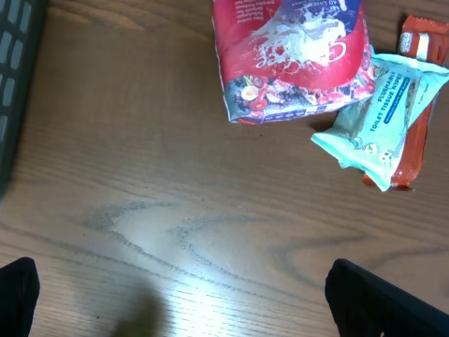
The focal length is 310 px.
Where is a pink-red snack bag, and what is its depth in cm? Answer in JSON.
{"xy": [296, 71], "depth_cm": 26.7}
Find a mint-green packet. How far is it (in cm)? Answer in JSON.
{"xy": [363, 139], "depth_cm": 27.9}
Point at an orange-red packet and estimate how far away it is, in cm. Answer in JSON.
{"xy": [424, 36], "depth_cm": 29.7}
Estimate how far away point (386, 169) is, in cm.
28.2
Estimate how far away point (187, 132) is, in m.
0.334
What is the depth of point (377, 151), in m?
0.275
